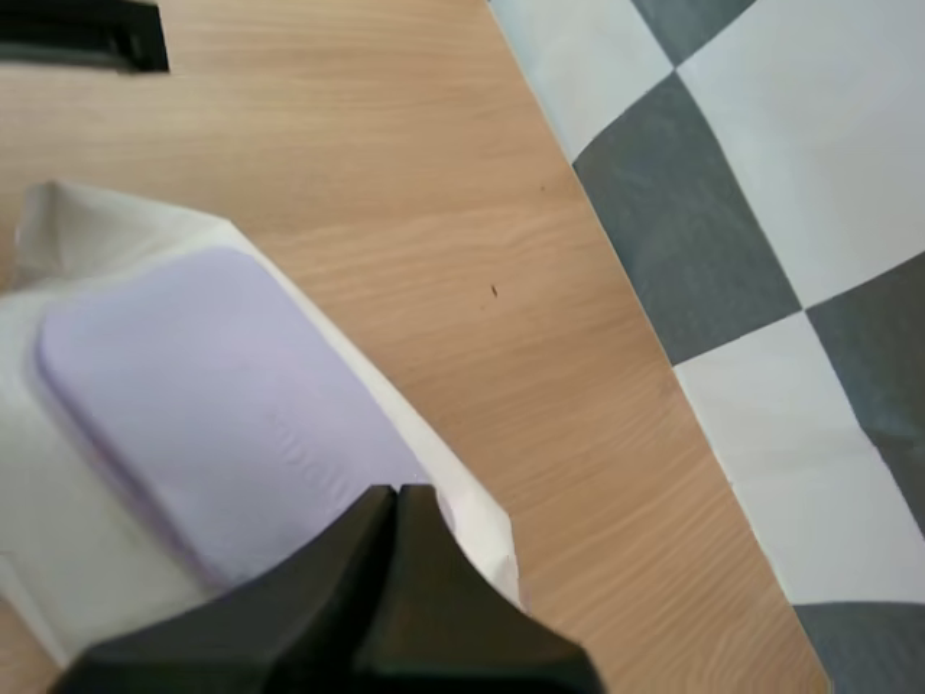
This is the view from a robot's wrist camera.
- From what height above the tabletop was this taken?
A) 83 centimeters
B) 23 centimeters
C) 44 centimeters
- B)
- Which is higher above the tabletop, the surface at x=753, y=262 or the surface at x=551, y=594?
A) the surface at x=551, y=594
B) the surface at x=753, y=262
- B)
